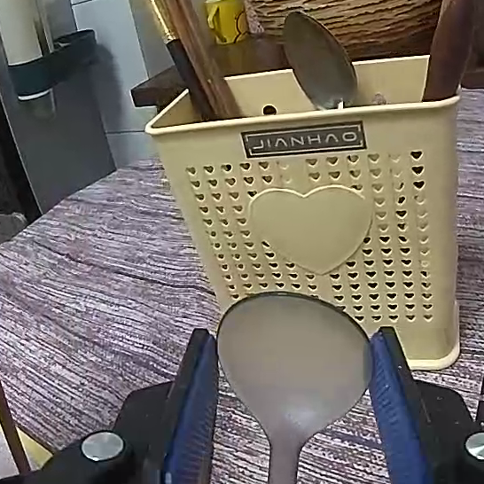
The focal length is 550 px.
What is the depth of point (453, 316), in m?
0.273
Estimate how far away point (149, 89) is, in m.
0.976
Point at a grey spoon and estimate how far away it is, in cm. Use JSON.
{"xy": [292, 369], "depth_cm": 12.8}
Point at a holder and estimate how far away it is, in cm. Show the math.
Location: (305, 201)
Edge pixels: (182, 212), (456, 212)
Size in the image = 456 - 182 = 274 px
True size: about 13.0 cm
Depth = focal length * true size / size in the image = 550 * 13.0 / 274 = 26.1 cm
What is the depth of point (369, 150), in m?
0.224
